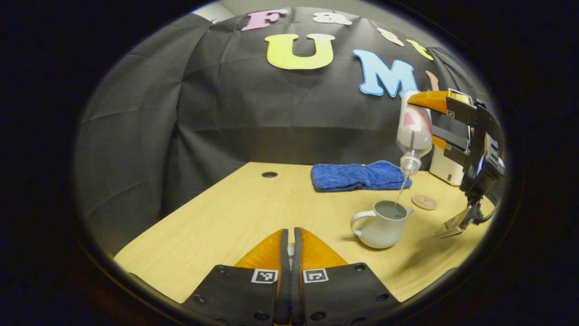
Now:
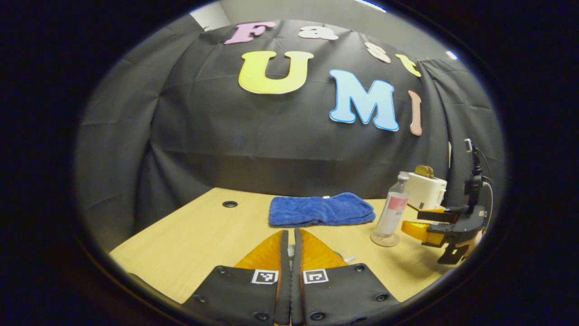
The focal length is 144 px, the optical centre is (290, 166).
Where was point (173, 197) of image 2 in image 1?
[203, 176]
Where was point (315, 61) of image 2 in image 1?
[337, 42]
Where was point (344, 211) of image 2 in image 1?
[384, 176]
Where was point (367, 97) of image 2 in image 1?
[391, 74]
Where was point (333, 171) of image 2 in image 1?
[367, 141]
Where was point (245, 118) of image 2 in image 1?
[279, 92]
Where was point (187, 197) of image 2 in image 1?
[220, 174]
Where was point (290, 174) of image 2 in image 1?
[327, 143]
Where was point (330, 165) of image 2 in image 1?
[364, 134]
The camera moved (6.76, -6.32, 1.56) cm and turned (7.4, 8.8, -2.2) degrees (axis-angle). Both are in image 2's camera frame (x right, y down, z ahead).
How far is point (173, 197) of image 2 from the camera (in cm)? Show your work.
Match in image 1: (203, 176)
Lens distortion: too large to triangulate
Depth by eye ≈ 57.9 cm
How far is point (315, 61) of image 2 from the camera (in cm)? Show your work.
Match in image 1: (337, 42)
Lens distortion: too large to triangulate
Depth by eye ≈ 54.2 cm
